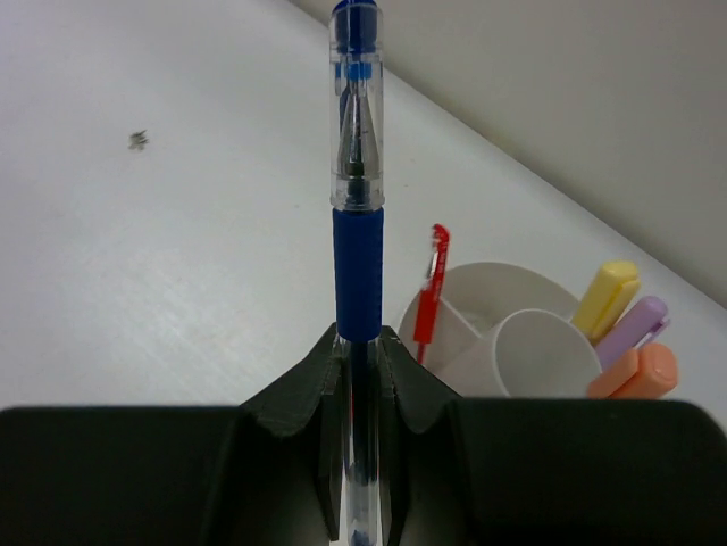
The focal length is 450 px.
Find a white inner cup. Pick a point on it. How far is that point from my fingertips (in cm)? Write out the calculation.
Where the fingertips would meet: pixel (359, 333), depth ≈ 14.9 cm
White inner cup: pixel (534, 355), depth ≈ 24.7 cm
Forward = object depth - fingertip depth = 24.7 - 14.9 = 9.8 cm
Right of the fingertips ≈ 9.7 cm
Down from the fingertips ≈ 2.6 cm
Total distance = √(forward² + right² + down²) = √(9.8² + 9.7² + 2.6²) = 14.0 cm
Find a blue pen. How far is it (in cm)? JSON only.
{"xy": [357, 71], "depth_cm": 9.0}
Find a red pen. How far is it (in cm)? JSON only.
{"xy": [429, 292], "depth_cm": 24.2}
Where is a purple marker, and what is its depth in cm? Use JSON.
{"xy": [644, 319], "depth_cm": 23.6}
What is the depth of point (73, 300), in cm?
29.2
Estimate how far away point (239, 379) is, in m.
0.295
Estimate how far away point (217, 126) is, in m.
0.395
